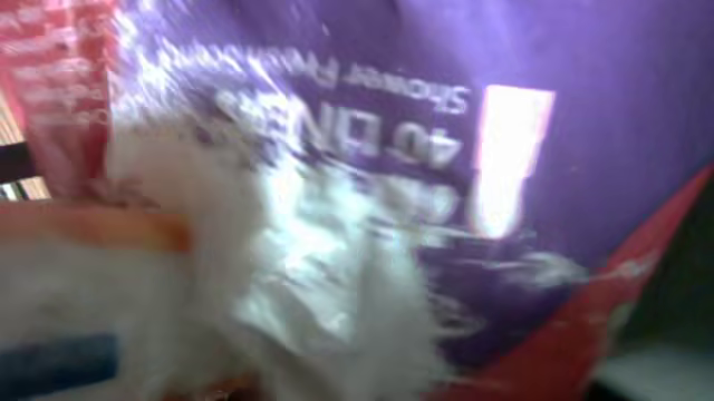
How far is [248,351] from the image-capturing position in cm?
7.6

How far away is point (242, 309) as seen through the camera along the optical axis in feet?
0.26

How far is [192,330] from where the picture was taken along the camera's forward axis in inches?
3.07

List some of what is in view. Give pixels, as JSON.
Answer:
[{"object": "purple pack", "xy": [368, 77]}, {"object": "crinkly white wrapper", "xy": [301, 256]}, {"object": "red pack", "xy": [67, 77]}]
